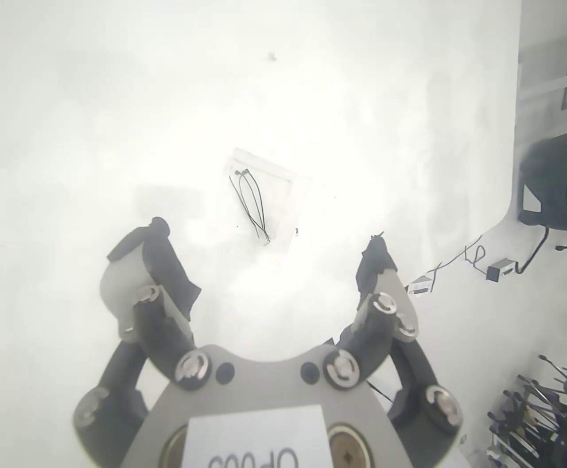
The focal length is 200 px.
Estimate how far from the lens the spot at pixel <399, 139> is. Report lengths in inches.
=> 12.2 inches
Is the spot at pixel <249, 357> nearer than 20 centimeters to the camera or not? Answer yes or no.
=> No
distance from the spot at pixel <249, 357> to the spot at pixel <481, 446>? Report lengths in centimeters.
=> 399.1 centimeters
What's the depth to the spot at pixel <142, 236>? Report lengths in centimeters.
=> 9.9 centimeters
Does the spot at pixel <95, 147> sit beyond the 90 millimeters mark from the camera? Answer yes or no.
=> Yes
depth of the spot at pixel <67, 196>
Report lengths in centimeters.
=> 18.9 centimeters
